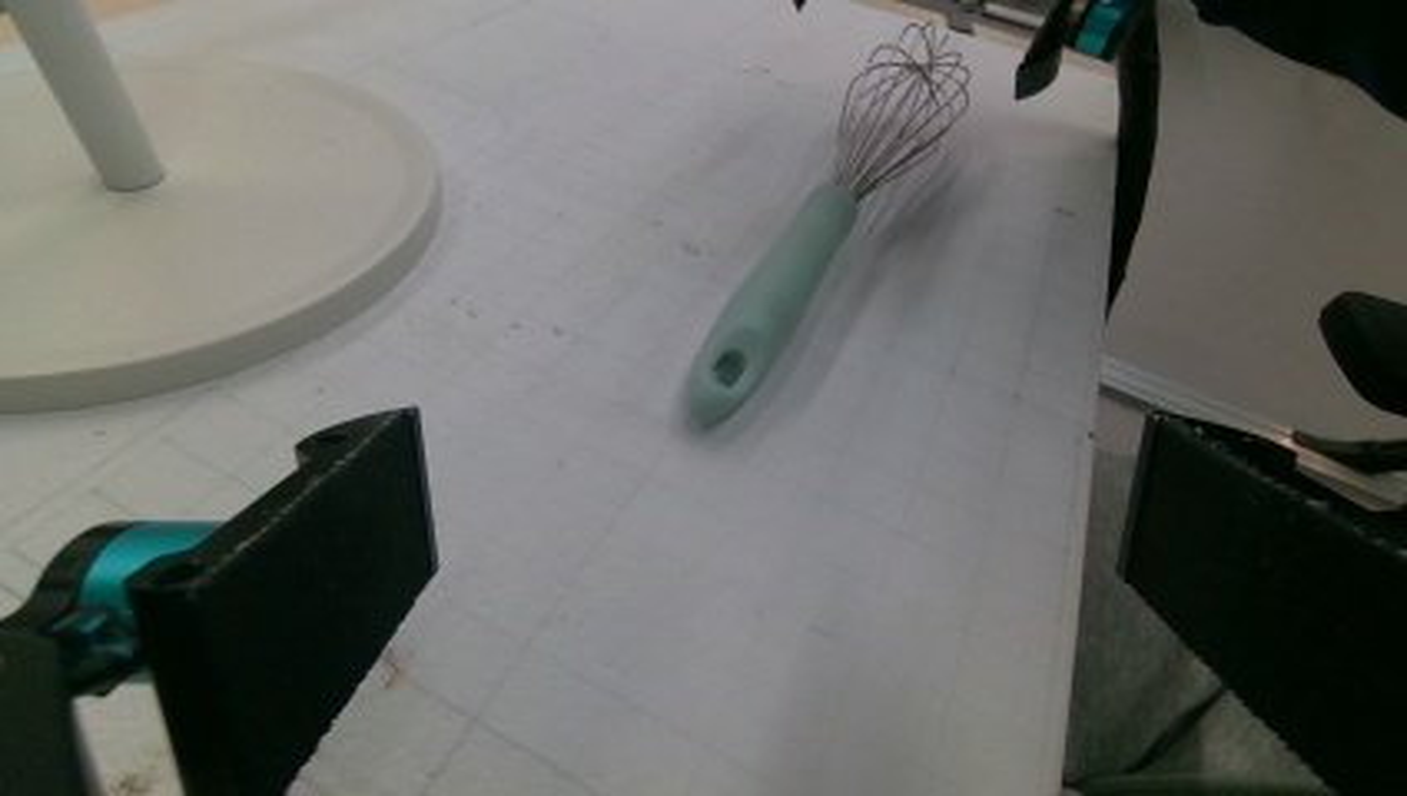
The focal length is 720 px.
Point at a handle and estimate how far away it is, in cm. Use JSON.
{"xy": [768, 303], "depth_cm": 23.7}
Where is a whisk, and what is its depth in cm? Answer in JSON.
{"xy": [907, 97], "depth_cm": 43.7}
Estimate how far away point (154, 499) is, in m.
0.182
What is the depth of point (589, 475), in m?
0.206
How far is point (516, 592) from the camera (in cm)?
17.8
